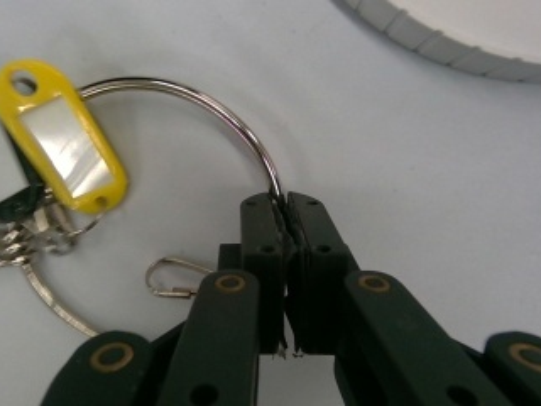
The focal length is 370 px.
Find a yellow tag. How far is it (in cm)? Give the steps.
Position in the image: (41, 109)
Endpoints: (27, 157), (91, 115)
Size in the image = √((91 − 27)² + (157 − 115)²) = 77 px
True size ≈ 2.2 cm
Distance = focal length × true size ÷ size in the image = 370 × 2.2 ÷ 77 = 10.6 cm
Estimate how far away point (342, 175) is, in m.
0.113
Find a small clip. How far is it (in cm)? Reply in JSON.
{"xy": [180, 291], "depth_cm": 12.1}
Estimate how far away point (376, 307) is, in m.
0.064
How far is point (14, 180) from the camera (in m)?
0.108
